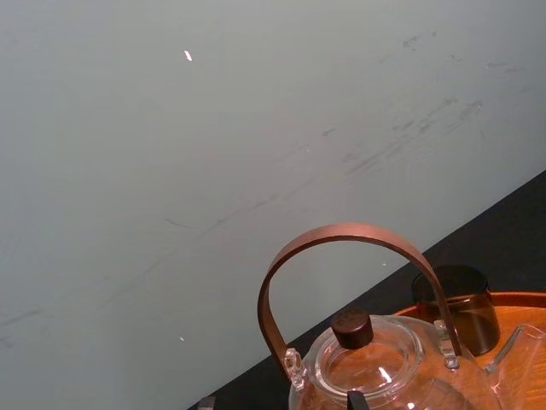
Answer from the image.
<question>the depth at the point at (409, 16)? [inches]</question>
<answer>17 inches</answer>
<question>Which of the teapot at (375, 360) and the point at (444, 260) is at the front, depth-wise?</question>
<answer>The teapot at (375, 360)</answer>
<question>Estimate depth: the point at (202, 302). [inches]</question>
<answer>17 inches</answer>
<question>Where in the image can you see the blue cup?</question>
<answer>No blue cup visible</answer>
